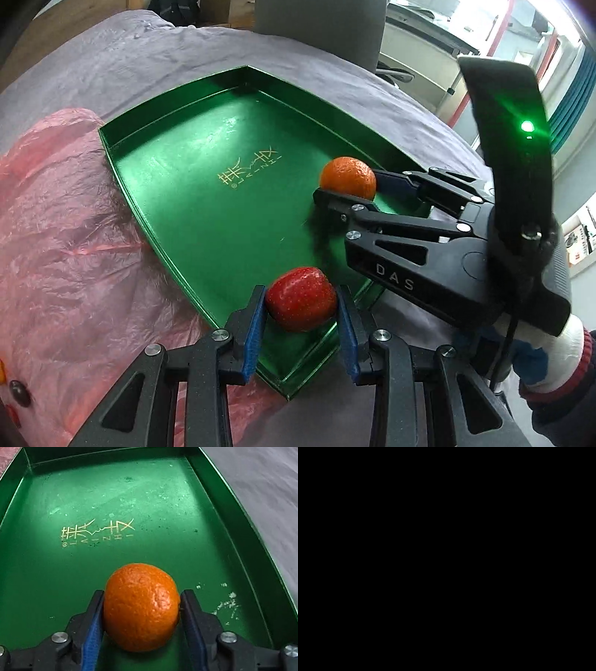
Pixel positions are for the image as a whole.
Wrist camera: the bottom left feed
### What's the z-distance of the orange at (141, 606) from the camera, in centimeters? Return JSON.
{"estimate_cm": 9.3}

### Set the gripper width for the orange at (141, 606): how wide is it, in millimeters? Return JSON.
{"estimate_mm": 36}

